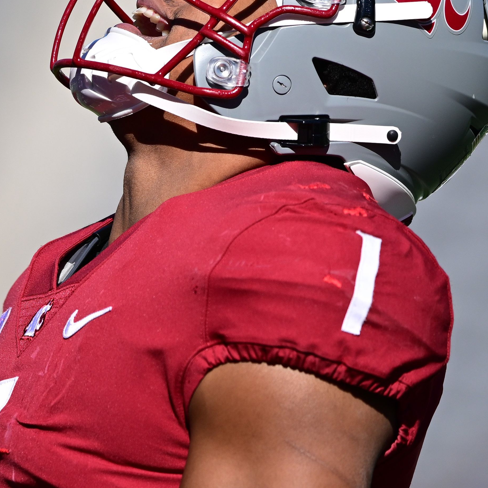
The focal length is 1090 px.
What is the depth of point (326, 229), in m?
0.744
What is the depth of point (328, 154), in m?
0.880
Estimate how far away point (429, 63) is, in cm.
88.1
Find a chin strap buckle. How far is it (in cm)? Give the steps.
Pixel: (309, 130)
Opposite edges: (279, 119), (329, 131)
Span in pixels = √((329 - 279)² + (131 - 119)²) = 51 px
True span ≈ 4.0 cm
Distance = focal length × true span / span in pixels = 1090 × 4.0 / 51 = 85.5 cm
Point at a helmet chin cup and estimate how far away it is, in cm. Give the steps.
Pixel: (115, 86)
Opposite edges: (79, 103), (185, 41)
Span in pixels = √((185 - 79)² + (103 - 41)²) = 123 px
True span ≈ 10.2 cm
Distance = focal length × true span / span in pixels = 1090 × 10.2 / 123 = 90.4 cm
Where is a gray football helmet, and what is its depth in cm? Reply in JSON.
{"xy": [328, 33], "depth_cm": 86.6}
